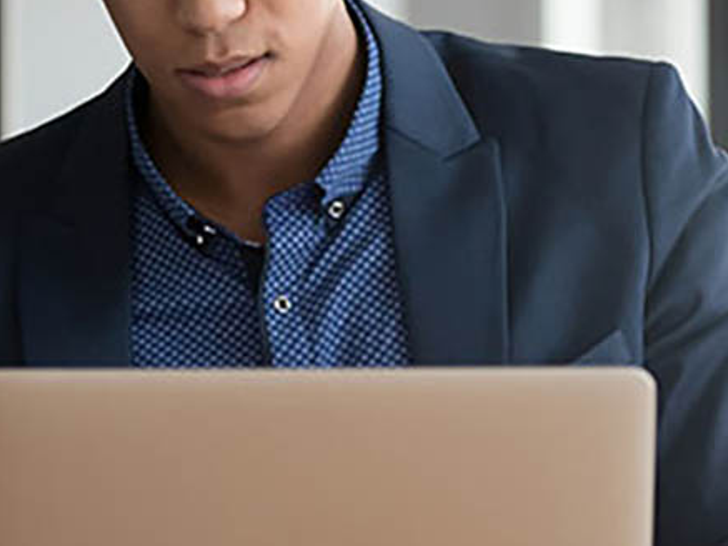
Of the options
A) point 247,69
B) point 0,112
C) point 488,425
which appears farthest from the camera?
point 0,112

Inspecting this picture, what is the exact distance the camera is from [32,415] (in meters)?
1.03

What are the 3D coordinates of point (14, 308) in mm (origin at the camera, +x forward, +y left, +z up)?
(1765, 260, -27)

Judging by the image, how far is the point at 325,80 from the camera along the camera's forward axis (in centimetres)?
180

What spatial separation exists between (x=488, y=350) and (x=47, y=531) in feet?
2.32

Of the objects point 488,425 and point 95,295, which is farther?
point 95,295

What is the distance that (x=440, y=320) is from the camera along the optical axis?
1715 mm

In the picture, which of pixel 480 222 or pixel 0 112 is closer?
pixel 480 222

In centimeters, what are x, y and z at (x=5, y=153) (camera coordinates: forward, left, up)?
(187, 28, 9)

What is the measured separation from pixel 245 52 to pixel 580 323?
31 centimetres

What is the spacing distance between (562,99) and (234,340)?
32 centimetres

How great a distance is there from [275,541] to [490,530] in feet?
0.30

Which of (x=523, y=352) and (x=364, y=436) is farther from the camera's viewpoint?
(x=523, y=352)

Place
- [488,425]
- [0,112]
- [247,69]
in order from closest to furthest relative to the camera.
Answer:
[488,425] < [247,69] < [0,112]

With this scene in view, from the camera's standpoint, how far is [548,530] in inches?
40.7

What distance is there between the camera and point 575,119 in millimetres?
1802

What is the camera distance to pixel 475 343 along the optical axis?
1710 mm

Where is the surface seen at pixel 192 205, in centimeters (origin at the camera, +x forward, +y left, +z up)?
(180, 13, 5)

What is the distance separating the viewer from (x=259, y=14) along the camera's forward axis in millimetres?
1683

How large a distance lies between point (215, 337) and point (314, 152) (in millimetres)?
172

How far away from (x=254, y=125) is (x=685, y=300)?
337mm

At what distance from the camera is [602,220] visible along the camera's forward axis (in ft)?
5.75

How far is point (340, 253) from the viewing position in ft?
5.75
